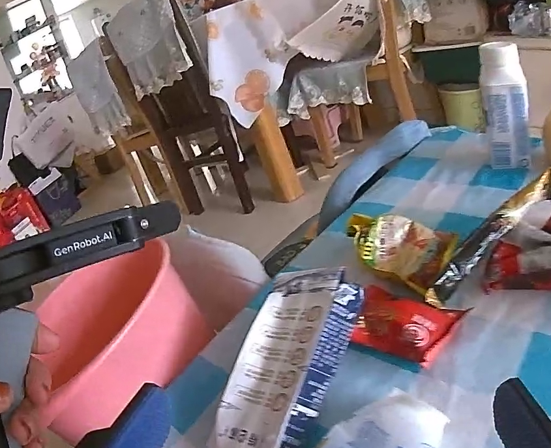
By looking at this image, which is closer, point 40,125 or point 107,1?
point 40,125

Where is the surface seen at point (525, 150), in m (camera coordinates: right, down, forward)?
(0.258, -0.086, 0.361)

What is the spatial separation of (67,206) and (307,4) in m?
2.454

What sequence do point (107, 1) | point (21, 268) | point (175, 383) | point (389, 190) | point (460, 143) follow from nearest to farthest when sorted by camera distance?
point (21, 268) < point (175, 383) < point (389, 190) < point (460, 143) < point (107, 1)

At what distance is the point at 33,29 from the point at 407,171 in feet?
14.485

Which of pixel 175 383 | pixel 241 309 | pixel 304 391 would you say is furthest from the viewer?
pixel 241 309

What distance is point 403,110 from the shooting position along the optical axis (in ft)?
4.537

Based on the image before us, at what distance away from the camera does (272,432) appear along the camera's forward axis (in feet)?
0.620

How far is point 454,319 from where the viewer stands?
0.729 ft

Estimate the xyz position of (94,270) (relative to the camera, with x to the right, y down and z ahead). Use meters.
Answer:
(-0.204, 0.046, 0.418)

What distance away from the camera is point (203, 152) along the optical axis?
167.1 centimetres

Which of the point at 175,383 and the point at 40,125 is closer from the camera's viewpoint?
the point at 175,383

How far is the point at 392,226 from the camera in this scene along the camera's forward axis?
0.296 metres

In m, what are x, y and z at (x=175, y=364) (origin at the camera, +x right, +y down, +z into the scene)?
(-0.082, 0.108, 0.298)

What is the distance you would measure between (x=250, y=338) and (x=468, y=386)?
0.444ft

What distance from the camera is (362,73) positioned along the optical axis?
134.6 centimetres

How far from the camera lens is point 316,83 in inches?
57.90

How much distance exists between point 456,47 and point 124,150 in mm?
1582

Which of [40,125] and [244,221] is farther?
[40,125]

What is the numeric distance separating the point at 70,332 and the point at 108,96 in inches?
56.21

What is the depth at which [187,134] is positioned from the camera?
159.9 cm

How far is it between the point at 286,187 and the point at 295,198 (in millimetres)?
61

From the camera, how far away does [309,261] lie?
14.07 inches
